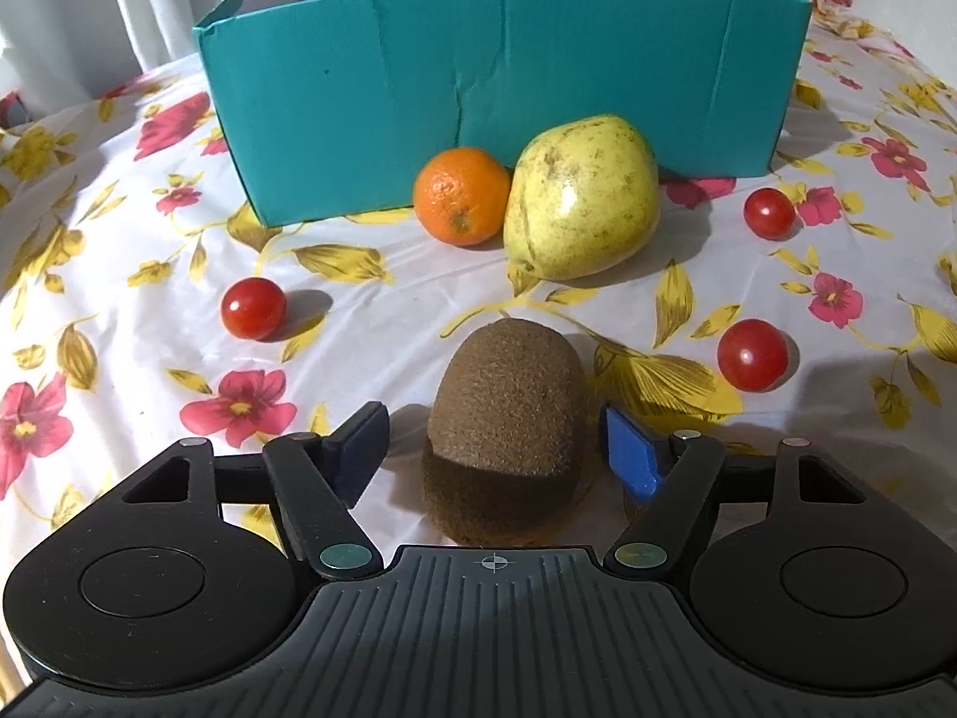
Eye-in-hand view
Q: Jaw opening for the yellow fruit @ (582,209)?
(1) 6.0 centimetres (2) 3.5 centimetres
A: 1
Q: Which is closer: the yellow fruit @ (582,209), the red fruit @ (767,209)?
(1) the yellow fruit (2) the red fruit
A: 1
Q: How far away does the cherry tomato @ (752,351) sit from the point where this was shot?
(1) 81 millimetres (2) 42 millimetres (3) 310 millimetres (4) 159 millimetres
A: 4
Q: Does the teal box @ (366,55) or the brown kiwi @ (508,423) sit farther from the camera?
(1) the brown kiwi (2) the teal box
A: 2
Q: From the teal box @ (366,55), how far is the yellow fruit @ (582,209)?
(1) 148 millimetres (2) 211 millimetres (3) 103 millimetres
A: 3
